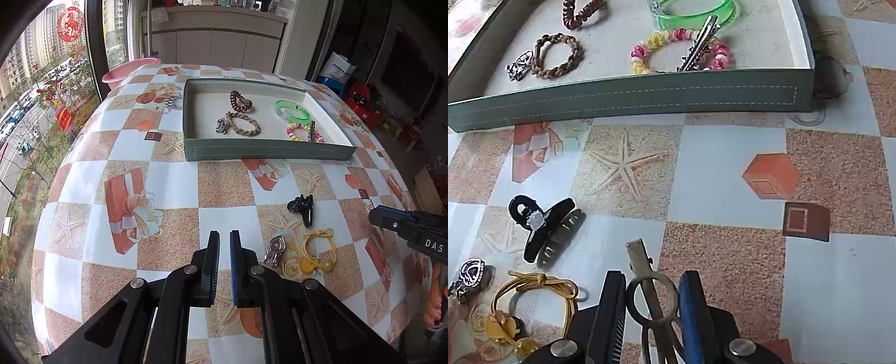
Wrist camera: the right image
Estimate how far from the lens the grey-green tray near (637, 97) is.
212 mm
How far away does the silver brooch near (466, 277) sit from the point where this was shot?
185 mm
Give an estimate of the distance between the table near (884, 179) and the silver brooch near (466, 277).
262 mm
